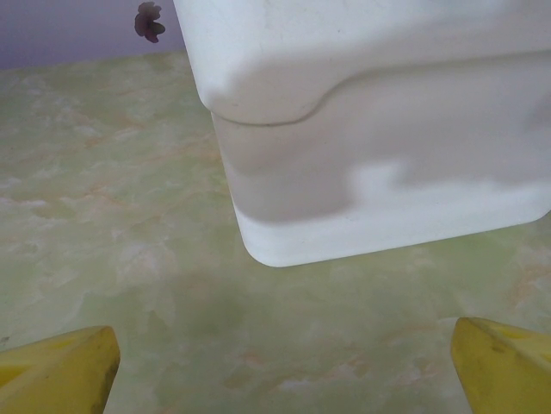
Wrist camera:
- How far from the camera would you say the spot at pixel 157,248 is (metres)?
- Its depth is about 0.196 metres.
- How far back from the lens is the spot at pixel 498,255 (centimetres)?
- The depth is 19.2 centimetres.
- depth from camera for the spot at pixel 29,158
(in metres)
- The spot at pixel 29,158 sits about 0.252 metres away.
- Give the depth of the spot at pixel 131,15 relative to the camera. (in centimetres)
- 36.5 centimetres from the camera.
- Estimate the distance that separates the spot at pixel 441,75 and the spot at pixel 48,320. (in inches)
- About 8.0 inches.
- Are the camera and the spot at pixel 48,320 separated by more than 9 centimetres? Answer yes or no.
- Yes.
